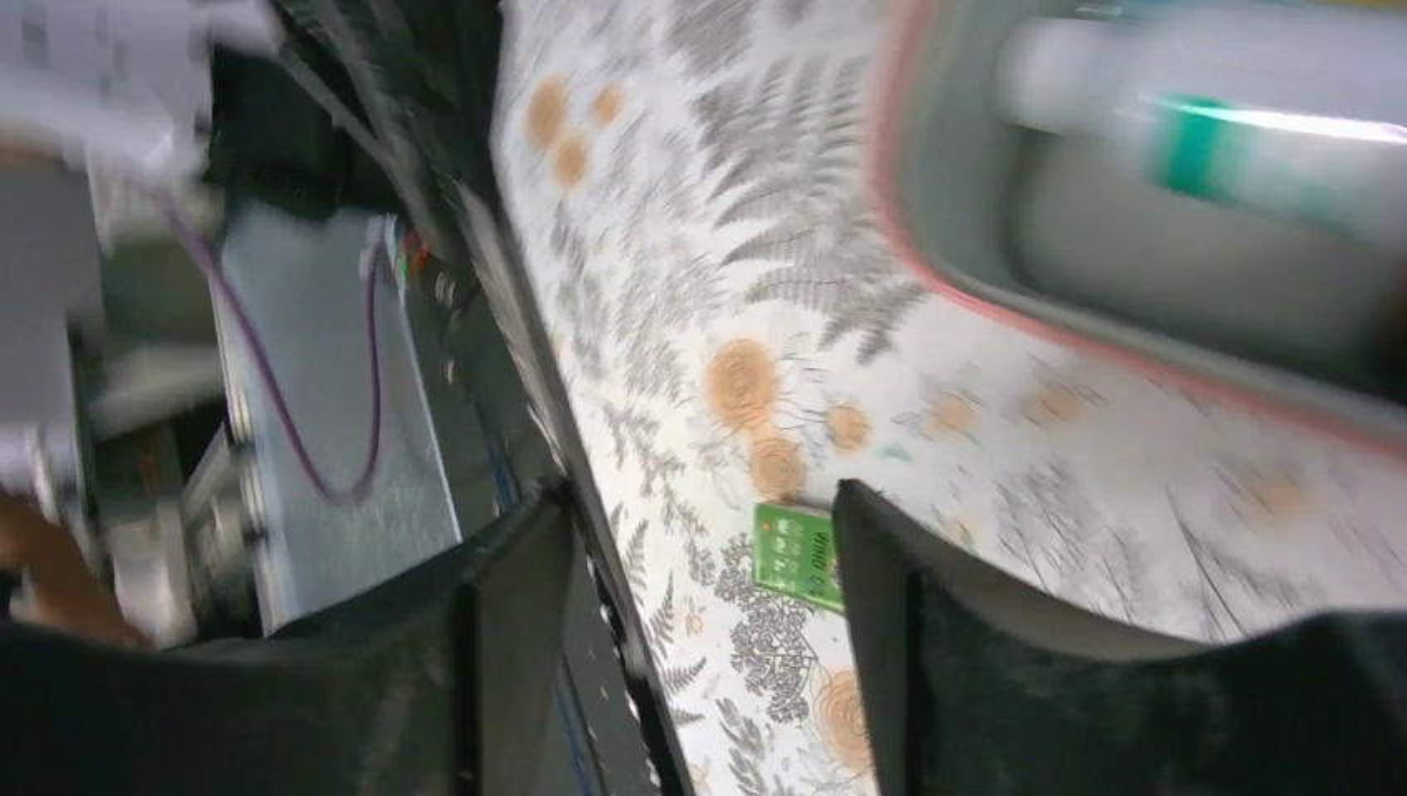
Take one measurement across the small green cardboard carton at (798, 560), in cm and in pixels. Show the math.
Physical size ≈ 3.6 cm
Edge pixels: (798, 508), (798, 599)
Apparent size = 599 - 508 = 91 px
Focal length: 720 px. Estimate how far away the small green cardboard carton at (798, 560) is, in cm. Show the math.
Distance = focal length × physical size / apparent size = 720 × 3.6 / 91 = 28.5 cm
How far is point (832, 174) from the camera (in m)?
0.29
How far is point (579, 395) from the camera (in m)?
0.40
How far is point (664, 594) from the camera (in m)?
0.35
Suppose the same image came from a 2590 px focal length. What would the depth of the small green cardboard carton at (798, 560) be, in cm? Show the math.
Distance = focal length × physical size / apparent size = 2590 × 3.6 / 91 = 102.5 cm
